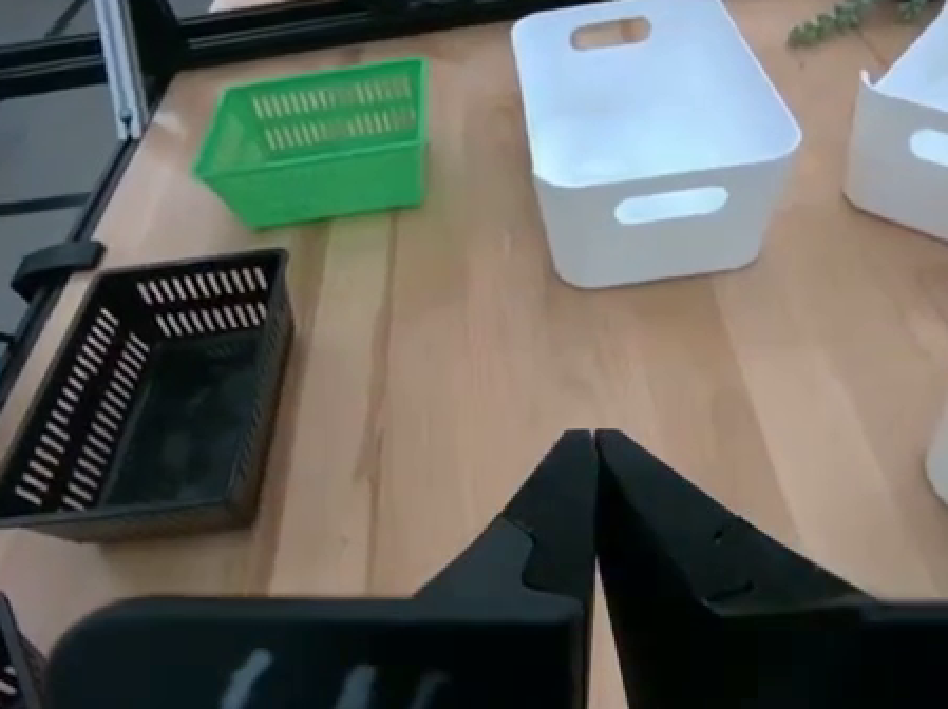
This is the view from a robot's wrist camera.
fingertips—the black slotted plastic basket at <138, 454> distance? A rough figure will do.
Distance is 0.32 m.
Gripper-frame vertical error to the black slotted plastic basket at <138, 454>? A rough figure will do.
Move the gripper 0.12 m down.
